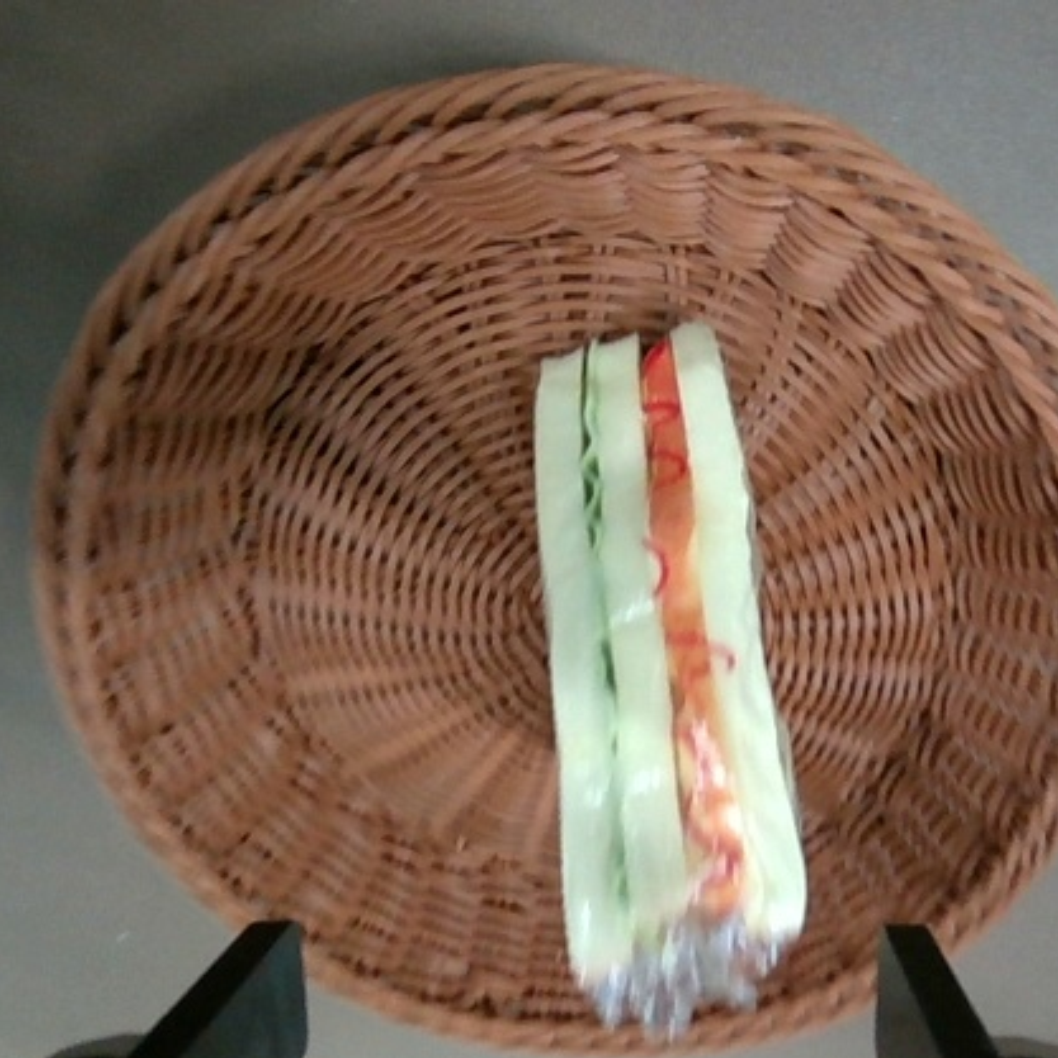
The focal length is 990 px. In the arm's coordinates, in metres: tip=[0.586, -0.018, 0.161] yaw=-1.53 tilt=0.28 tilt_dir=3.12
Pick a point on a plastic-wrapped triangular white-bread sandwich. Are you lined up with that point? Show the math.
Plastic-wrapped triangular white-bread sandwich: pixel (683, 863)
Where the gripper would land: (617, 758)
Offset right in the image ~ 0.013 m
Offset up in the image ~ -0.016 m
Image right, in the arm's axes = (cos(yaw), sin(yaw)) = (cos(-1.53), sin(-1.53)) = (0.041, -0.999)
Image up, in the arm's axes = (-sin(yaw), cos(yaw)) = (0.999, 0.041)
Move = offset right * image right + offset up * image up = 0.013 * (0.041, -0.999) + (-0.016) * (0.999, 0.041) = (-0.015, -0.014) m
Target = tip + move = (0.586, -0.018) + (-0.015, -0.014) = (0.571, -0.032) m
Length of the move = sqrt((-0.015)**2 + (-0.014)**2) = 0.021 m
Lined up (within 0.02 m)? 0.021 >= 0.02, so no
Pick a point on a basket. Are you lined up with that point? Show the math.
Basket: pixel (290, 577)
Where the gripper would land: (617, 758)
Offset right in the image ~ -0.106 m
Offset up in the image ~ 0.002 m
Image right, in the arm's axes = (cos(yaw), sin(yaw)) = (cos(-1.53), sin(-1.53)) = (0.041, -0.999)
Image up, in the arm's axes = (-sin(yaw), cos(yaw)) = (0.999, 0.041)
Move = offset right * image right + offset up * image up = -0.106 * (0.041, -0.999) + 0.002 * (0.999, 0.041) = (-0.002, 0.106) m
Target = tip + move = (0.586, -0.018) + (-0.002, 0.106) = (0.584, 0.088) m
Length of the move = sqrt((-0.002)**2 + 0.106**2) = 0.106 m
Lined up (within 0.02 m)? 0.106 >= 0.02, so no
